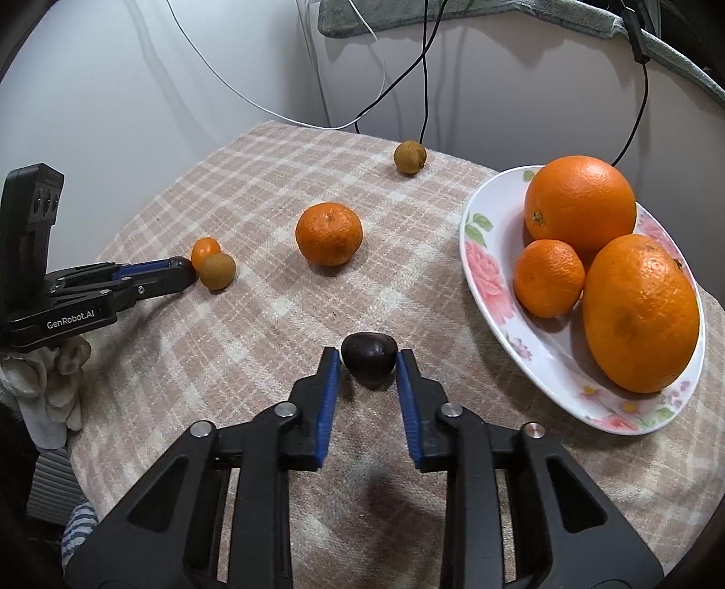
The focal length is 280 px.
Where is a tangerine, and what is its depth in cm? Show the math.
Location: (329, 232)
Edge pixels: (297, 244), (361, 224)
Size in the image = sqrt((361 - 297)**2 + (244 - 224)**2) = 67 px
Actual size ~ 3.9 cm
Distance = focal length * actual size / size in the image = 280 * 3.9 / 67 = 16.3 cm
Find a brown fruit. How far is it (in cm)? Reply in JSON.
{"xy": [408, 156], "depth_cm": 20.7}
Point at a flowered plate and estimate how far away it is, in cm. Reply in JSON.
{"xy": [487, 276], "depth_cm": 11.9}
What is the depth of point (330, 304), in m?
0.157
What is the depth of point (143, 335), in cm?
15.8
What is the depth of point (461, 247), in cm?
12.3
